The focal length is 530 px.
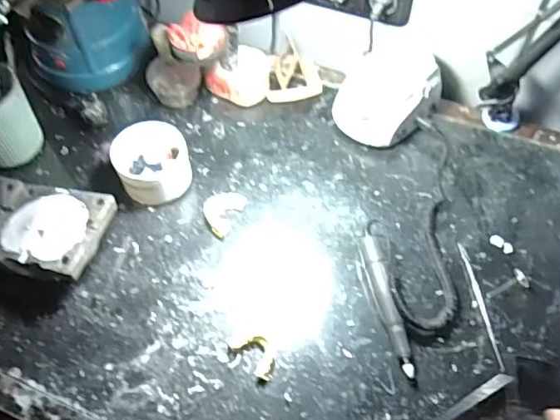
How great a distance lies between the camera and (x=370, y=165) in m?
0.737

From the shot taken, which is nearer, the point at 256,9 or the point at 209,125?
the point at 256,9

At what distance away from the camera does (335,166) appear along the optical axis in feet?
2.404

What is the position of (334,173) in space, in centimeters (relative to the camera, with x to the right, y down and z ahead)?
(7.3, -5.0, 72.6)

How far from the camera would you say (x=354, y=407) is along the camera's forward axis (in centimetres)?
55.7

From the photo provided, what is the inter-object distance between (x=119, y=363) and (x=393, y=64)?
534mm

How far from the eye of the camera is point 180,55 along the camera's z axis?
2.186 ft

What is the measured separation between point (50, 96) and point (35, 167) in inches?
5.35

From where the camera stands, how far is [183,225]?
679 mm

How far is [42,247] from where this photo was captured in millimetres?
610

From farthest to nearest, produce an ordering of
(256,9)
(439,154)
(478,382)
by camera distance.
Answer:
(439,154) → (478,382) → (256,9)

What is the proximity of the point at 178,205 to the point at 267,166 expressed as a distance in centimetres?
13.3

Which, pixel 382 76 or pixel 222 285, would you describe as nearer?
pixel 222 285

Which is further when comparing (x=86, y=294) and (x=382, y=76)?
(x=382, y=76)

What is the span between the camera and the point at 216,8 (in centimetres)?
43.6

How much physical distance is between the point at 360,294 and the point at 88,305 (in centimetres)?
32.0

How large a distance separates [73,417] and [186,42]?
451mm

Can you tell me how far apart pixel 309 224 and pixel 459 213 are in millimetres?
192

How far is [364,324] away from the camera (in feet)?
1.985

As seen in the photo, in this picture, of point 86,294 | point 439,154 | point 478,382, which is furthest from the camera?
point 439,154

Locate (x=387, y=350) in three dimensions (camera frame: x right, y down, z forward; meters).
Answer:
(0.119, 0.156, 0.589)

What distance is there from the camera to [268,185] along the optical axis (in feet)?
2.346

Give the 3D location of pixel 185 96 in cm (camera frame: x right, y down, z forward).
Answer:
(-13.9, -16.9, 79.2)
